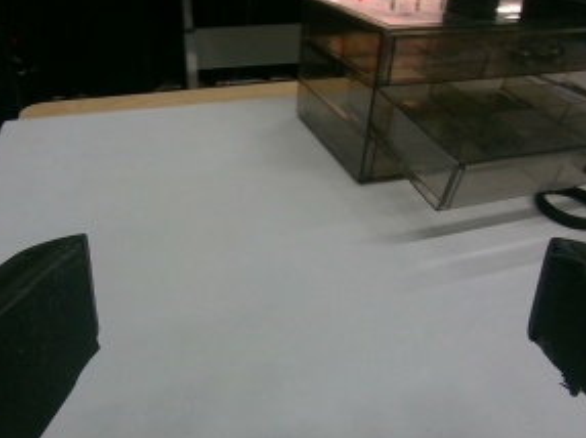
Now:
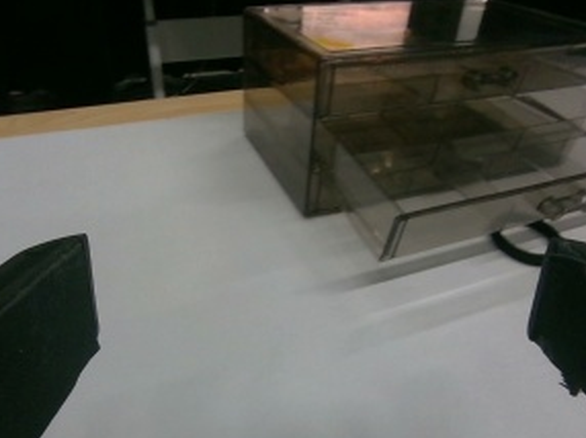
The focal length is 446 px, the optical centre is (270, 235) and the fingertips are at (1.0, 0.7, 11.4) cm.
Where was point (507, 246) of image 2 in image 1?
[553, 210]
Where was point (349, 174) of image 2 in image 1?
[405, 137]
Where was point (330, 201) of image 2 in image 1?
[384, 170]
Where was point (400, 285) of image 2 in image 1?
[453, 240]
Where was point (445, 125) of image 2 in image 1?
[492, 103]
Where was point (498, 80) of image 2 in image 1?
[546, 57]
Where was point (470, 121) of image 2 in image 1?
[514, 101]
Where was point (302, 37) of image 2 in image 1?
[363, 15]
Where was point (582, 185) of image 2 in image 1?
out of view
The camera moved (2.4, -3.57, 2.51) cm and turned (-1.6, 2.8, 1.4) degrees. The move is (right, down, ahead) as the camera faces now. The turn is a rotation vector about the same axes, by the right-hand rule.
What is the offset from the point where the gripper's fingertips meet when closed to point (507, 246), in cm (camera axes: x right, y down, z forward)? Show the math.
Same point in image 1: (553, 210)
Lens distortion: small
Corrected for the turn = (553, 210) rotated by (1.6, -2.8, -1.4) degrees = (523, 192)
Parallax in y = 192 - 246 = -54 px
Pixels from centre = 192 - 235 = -43 px
Depth = (focal length × move down - pixels from centre × move ahead) / parallax = (446 × (-3.57) - (-43) × 2.51) / (-54) = (-1592.22 - (-107.93)) / (-54) = -1484.29 / (-54) = 27.5 cm
Right of the camera ≈ 14.8 cm
Down from the camera ≈ 0.6 cm
Offset = (right, down, depth) - fingertips = (14.8, 0.6, 27.5) - (1.0, 0.7, 11.4) = (13.8, -0.1, 16.1) cm
Between the fingers? no
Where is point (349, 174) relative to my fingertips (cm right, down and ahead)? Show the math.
Same point in image 1: (405, 137)
Lens distortion: small
Corrected for the turn = (405, 137) rotated by (1.6, -2.8, -1.4) degrees = (380, 122)
Parallax in y = 122 - 174 = -52 px
Pixels from centre = 122 - 235 = -113 px
Depth = (focal length × move down - pixels from centre × move ahead) / parallax = (446 × (-3.57) - (-113) × 2.51) / (-52) = (-1592.22 - (-283.63)) / (-52) = -1308.59 / (-52) = 25.2 cm
Right of the camera = (x - centre x) × depth / focal length = (349 - 270) × 25.2 / 446 = 4.5 cm
Down from the camera = (y - centre y) × depth / focal length = (174 - 235) × 25.2 / 446 = -3.4 cm
Offset = (right, down, depth) - fingertips = (4.5, -3.4, 25.2) - (1.0, 0.7, 11.4) = (3.5, -4.1, 13.8) cm
Between the fingers? no
